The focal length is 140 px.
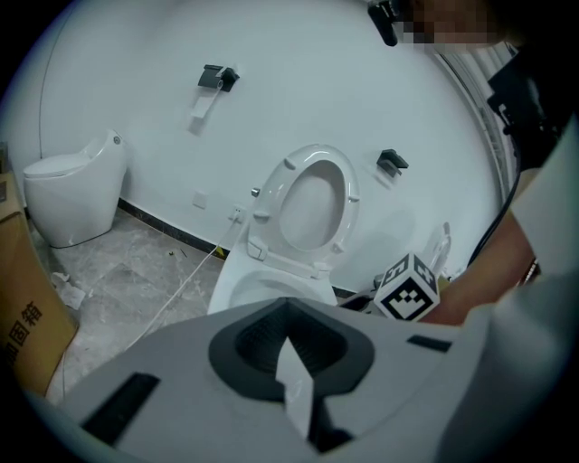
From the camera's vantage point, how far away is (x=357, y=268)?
3.253 ft

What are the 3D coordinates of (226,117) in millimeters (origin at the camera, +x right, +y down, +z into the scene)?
(-346, -638, 589)

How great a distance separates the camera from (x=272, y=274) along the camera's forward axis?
1.411 feet

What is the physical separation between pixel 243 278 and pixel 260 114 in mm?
805

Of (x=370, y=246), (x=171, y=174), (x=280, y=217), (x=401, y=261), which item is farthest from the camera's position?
(x=370, y=246)

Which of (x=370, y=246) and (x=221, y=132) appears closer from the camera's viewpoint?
(x=221, y=132)

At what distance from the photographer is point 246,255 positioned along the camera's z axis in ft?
1.412

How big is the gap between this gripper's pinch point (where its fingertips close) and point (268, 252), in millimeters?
330

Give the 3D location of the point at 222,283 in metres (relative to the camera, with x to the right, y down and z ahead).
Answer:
(-0.156, 0.123, 0.288)

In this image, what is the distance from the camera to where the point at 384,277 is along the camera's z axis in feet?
0.600

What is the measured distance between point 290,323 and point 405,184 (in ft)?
3.810

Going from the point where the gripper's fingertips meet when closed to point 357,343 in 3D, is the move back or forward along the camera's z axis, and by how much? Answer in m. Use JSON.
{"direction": "back", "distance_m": 0.062}

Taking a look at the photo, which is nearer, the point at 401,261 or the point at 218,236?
the point at 401,261

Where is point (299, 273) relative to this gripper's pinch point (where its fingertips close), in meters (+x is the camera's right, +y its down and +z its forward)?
(0.030, 0.093, 0.346)

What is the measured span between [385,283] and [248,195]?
75.6cm

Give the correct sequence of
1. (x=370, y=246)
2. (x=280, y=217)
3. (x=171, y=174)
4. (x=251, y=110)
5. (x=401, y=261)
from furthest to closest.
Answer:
(x=370, y=246), (x=171, y=174), (x=251, y=110), (x=280, y=217), (x=401, y=261)

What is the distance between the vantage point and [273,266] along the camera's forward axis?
0.437 meters

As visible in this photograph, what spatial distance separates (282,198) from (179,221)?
2.693 feet

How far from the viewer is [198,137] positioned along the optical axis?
0.613 m

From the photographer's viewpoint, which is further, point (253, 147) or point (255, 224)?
point (253, 147)

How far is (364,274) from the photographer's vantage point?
1021 mm

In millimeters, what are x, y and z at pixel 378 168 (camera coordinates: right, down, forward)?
(576, -402, 737)

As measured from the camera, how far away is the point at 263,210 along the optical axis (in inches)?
16.15

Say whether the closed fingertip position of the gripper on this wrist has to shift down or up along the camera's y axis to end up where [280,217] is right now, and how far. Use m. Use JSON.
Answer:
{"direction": "up", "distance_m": 0.096}

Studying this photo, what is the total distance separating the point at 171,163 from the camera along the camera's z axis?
0.649 m

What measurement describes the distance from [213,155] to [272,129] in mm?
362

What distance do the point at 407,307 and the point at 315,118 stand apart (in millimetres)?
876
